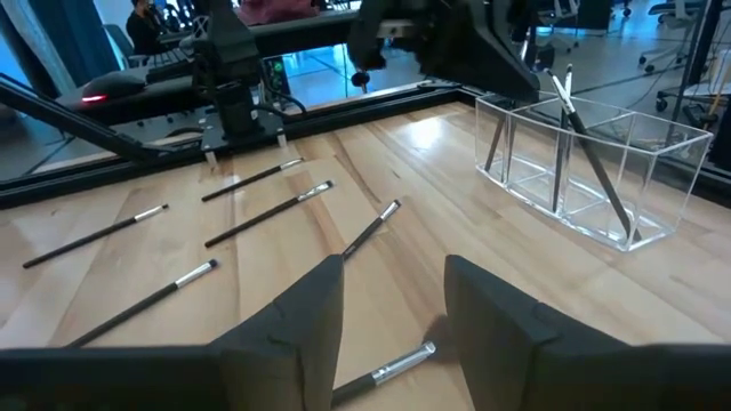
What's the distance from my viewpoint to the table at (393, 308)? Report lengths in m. Depth: 0.251 m.
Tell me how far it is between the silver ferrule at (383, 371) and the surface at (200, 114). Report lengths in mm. Looks like 778 mm.
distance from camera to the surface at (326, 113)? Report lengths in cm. It's about 61.7 cm away.
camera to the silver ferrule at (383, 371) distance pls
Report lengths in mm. Depth: 210 mm.
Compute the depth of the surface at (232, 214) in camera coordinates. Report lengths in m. The surface at (232, 214) sits about 0.397 m away.
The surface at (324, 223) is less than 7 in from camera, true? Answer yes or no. no
